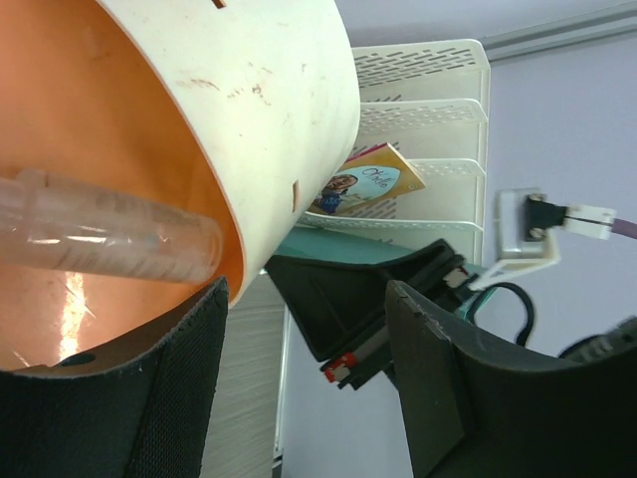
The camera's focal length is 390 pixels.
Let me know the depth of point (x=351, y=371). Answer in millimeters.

209 millimeters

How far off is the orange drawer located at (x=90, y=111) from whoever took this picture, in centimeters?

19.6 centimeters

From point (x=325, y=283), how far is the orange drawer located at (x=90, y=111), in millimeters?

158 millimeters

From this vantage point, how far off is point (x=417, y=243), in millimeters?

581 millimeters

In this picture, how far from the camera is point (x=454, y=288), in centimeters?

20.0 centimeters

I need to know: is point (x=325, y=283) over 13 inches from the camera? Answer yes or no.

no

